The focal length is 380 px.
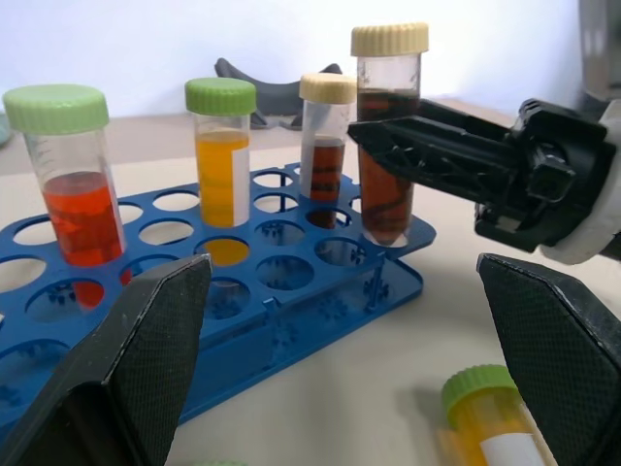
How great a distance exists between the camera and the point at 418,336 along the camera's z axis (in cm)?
21.4

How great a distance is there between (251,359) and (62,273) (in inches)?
3.80

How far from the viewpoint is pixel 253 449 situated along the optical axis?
154 millimetres

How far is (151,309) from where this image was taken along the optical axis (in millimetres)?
67

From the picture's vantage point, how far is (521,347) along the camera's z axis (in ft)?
0.267

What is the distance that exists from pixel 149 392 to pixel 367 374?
14.2 cm

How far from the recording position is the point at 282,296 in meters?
0.172

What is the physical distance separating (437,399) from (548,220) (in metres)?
0.094

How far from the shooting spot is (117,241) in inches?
7.46

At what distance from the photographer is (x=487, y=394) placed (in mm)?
157

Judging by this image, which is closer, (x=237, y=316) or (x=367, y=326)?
(x=237, y=316)

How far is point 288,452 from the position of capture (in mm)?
153

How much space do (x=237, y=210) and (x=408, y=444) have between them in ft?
0.477

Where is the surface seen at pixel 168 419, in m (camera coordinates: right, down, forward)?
(-0.027, 0.035, 0.071)

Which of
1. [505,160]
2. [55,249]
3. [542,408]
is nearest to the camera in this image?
[542,408]

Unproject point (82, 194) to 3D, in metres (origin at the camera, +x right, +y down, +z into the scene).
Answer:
(-0.101, -0.017, 0.168)

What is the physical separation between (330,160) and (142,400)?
0.206 meters

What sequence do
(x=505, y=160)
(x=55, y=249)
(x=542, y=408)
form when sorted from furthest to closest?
(x=55, y=249) > (x=505, y=160) > (x=542, y=408)

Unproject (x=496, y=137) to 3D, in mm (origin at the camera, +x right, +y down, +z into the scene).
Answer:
(90, -47, 188)

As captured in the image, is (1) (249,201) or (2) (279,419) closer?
(2) (279,419)

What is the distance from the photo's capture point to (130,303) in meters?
0.069

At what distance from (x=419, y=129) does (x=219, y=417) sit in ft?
0.487

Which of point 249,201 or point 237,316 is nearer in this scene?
point 237,316
